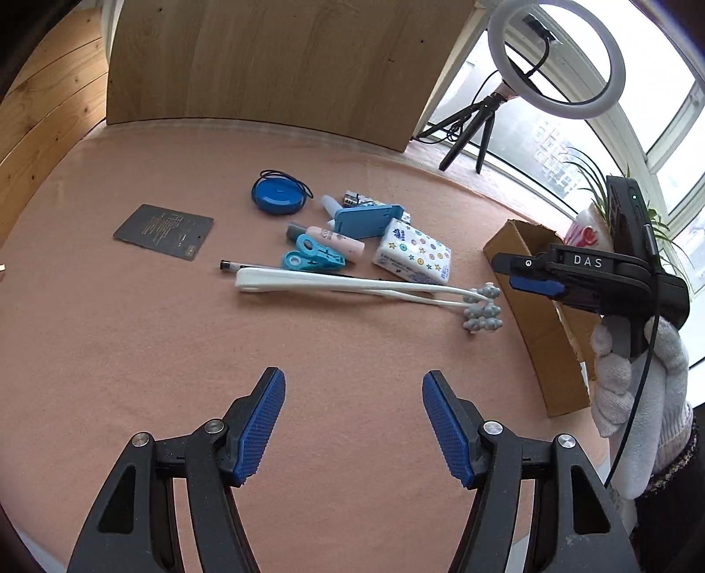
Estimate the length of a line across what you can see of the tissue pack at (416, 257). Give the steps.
Actual size ≈ 7.5 cm
Edge pixels: (381, 238), (449, 275)
Size in the image = √((449 - 381)² + (275 - 238)²) = 77 px
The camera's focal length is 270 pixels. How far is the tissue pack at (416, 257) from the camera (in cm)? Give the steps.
Depth = focal length × actual size / size in the image = 270 × 7.5 / 77 = 26.3 cm
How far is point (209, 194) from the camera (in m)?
0.24
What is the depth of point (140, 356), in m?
0.15
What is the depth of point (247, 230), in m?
0.23
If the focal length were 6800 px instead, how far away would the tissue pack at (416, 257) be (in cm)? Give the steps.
Depth = focal length × actual size / size in the image = 6800 × 7.5 / 77 = 662.3 cm
